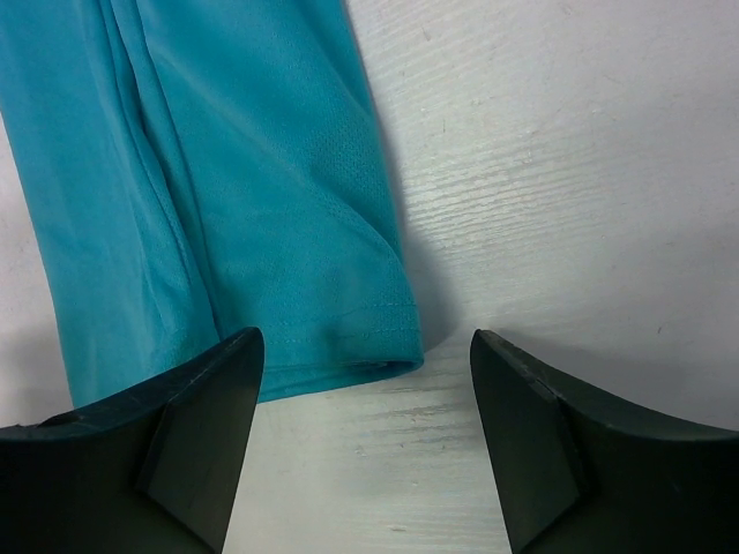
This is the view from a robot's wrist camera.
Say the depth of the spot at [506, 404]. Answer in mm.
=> Estimated at 107 mm.
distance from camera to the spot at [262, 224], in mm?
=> I'd say 188 mm.
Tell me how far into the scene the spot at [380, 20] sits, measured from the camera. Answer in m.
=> Approximately 0.16 m.
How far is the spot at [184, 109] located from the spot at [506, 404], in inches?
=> It's about 7 in.
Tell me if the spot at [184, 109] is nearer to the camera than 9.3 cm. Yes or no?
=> No.
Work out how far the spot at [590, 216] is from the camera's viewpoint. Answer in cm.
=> About 14 cm.
